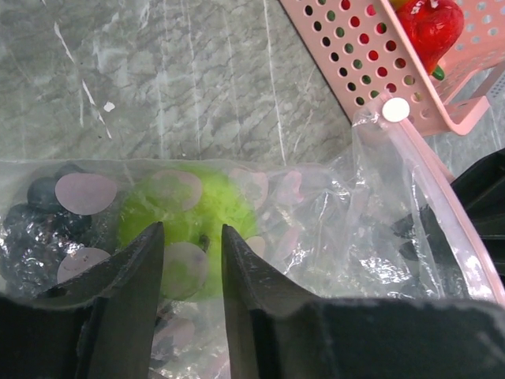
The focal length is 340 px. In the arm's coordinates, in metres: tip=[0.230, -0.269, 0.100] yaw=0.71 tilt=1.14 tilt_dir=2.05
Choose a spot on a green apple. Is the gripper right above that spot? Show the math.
Green apple: pixel (189, 197)
Where the gripper would land: (179, 233)
Error right in the image ≈ 0.004 m
Error up in the image ≈ 0.017 m
Image right, in the arm's axes = (cos(yaw), sin(yaw)) = (cos(0.71), sin(0.71)) = (0.758, 0.652)
Image up, in the arm's axes = (-sin(yaw), cos(yaw)) = (-0.652, 0.758)
Move = error right * image right + error up * image up = 0.004 * (0.758, 0.652) + 0.017 * (-0.652, 0.758) = (-0.008, 0.015) m
New position = tip + move = (0.230, -0.269) + (-0.008, 0.015) = (0.222, -0.254) m
Length of the move = sqrt((-0.008)^2 + 0.015^2) = 0.017 m
Lined up (within 0.02 m)? 0.017 < 0.02, so yes
